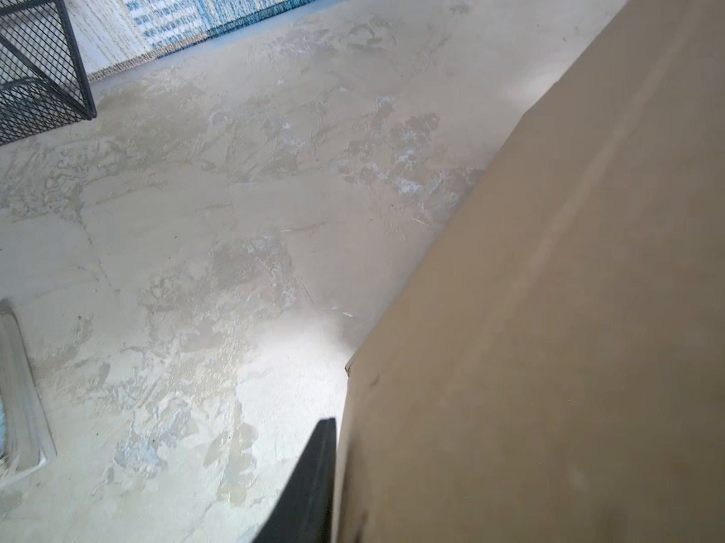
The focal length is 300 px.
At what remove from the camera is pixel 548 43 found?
362mm

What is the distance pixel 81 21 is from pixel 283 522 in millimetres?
467

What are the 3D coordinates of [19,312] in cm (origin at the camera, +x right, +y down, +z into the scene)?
(-31.8, 3.6, 28.3)

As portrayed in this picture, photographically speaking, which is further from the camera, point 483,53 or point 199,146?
point 483,53

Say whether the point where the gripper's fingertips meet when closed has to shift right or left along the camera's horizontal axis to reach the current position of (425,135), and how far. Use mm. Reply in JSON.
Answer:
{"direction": "right", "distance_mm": 70}

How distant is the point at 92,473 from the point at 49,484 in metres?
0.034

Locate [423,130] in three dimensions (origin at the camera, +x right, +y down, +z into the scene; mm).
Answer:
(68, -147, 332)

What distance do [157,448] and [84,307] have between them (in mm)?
140

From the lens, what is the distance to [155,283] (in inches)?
11.47

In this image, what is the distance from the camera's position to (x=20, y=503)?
25.3 centimetres

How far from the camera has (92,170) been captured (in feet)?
1.028

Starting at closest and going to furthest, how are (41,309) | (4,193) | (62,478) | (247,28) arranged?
(62,478)
(41,309)
(4,193)
(247,28)

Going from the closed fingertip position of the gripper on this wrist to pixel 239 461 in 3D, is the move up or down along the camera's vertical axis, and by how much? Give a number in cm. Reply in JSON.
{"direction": "down", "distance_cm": 10.3}

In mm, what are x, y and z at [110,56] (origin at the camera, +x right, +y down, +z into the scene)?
(-288, -231, 341)

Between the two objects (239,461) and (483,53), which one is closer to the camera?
(239,461)

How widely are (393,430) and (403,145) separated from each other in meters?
0.270

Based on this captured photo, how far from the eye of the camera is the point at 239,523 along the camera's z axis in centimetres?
25.4

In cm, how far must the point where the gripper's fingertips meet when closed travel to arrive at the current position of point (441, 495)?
3.9

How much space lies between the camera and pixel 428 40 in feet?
1.173

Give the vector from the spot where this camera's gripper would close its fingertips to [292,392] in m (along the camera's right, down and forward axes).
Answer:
(-0.063, 0.052, 0.180)

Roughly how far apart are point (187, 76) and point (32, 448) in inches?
14.10

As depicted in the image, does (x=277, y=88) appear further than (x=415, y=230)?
Yes

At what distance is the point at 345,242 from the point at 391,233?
0.047m

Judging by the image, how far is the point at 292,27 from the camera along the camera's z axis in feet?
1.169

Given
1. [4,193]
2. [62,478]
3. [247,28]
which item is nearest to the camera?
[62,478]

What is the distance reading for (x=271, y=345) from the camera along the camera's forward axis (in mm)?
283

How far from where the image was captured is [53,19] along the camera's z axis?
0.818 ft
